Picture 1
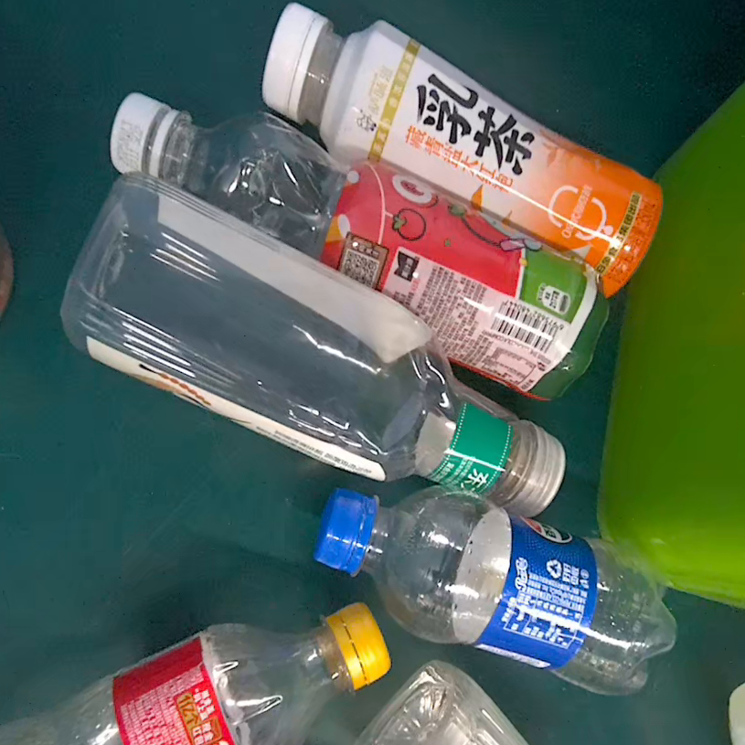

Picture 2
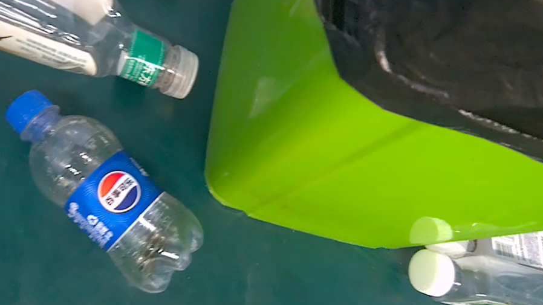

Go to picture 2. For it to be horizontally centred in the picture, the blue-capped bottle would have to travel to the right.
